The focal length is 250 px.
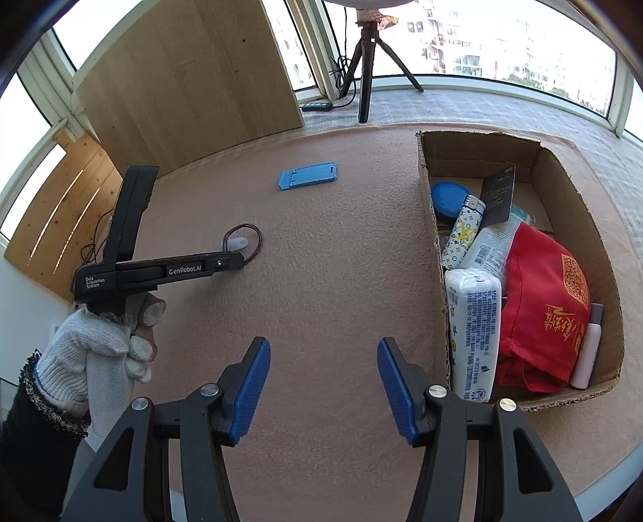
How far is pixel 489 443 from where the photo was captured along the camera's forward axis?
0.053 m

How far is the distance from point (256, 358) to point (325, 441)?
125mm

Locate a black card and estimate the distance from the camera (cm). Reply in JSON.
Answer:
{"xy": [498, 192], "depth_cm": 19.2}

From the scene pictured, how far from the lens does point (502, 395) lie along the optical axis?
142mm

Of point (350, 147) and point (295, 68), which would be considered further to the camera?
point (295, 68)

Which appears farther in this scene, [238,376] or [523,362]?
[523,362]

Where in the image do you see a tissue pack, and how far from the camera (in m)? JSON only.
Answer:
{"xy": [474, 329], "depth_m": 0.108}

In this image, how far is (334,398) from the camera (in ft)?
0.604

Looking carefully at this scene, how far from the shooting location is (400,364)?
93 mm

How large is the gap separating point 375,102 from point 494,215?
0.355 m

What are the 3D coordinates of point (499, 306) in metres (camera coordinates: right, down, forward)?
(0.089, 0.014, 0.101)

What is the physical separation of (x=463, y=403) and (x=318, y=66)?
547 millimetres

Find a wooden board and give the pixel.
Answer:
(189, 80)

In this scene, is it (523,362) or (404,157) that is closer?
(523,362)

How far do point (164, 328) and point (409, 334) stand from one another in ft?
0.936

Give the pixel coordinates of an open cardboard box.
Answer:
(431, 240)

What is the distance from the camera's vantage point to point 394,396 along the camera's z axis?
3.29 inches

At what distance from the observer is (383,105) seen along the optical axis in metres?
0.375

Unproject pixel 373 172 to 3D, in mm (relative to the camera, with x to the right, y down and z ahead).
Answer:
(64, -133, 287)

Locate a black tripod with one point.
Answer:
(367,60)

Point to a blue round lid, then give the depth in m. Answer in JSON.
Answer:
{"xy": [445, 199], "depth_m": 0.213}

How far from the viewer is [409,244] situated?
0.229 m

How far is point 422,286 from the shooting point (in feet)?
0.680
